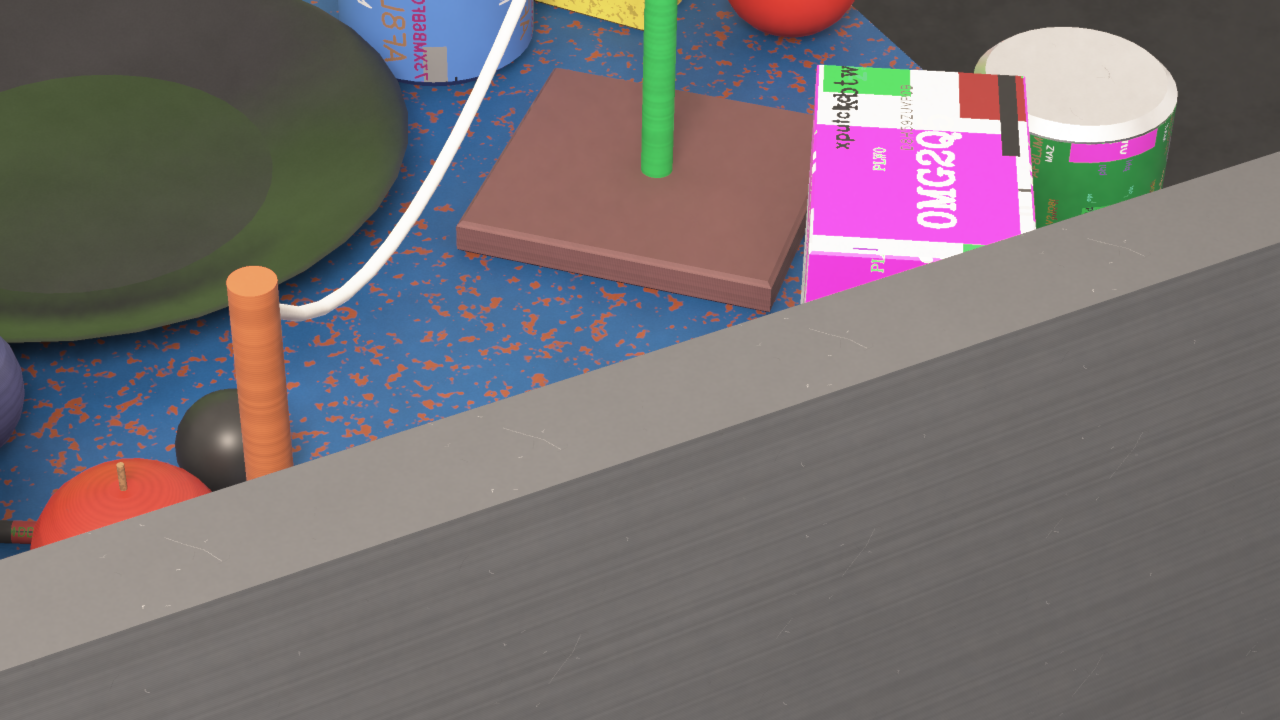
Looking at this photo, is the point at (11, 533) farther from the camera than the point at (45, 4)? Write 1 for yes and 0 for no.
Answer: 0
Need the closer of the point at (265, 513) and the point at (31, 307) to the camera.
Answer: the point at (265, 513)
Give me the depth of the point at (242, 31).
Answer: 115.2 cm
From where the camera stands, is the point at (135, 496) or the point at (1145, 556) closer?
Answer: the point at (1145, 556)
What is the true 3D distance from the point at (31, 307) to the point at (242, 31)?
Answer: 19.6 cm
